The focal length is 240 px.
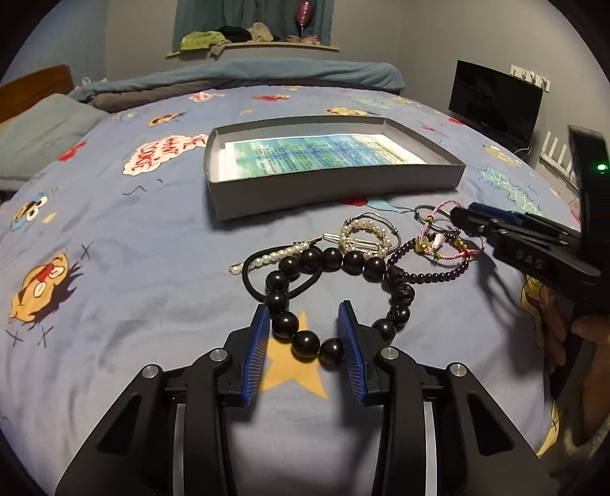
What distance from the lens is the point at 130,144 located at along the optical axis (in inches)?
13.69

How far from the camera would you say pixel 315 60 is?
912 millimetres

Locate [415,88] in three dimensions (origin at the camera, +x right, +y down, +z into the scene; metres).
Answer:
(1.050, -1.552, 1.645)

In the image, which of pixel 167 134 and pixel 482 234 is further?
pixel 167 134

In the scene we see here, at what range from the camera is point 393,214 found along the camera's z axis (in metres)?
0.20

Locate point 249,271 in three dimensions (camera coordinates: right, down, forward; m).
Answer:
(-0.036, 0.013, 0.152)

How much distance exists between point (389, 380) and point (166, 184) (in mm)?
283

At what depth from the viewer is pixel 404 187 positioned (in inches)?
8.72

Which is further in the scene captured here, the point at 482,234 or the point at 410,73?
the point at 410,73

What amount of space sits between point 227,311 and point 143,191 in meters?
0.20

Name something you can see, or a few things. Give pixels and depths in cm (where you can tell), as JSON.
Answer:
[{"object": "dark TV", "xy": [496, 99]}, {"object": "purple bead bracelet", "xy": [435, 275]}, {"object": "big black bead bracelet", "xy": [332, 263]}, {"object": "shallow grey box", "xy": [336, 190], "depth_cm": 19.9}]

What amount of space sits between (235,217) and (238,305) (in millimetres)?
83

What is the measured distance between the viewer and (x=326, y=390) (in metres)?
0.10

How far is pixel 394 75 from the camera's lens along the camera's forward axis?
946mm

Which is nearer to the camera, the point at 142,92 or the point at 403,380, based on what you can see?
the point at 403,380

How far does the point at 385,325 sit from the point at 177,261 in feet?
0.47

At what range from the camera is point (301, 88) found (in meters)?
0.82

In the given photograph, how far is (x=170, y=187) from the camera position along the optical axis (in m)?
0.23
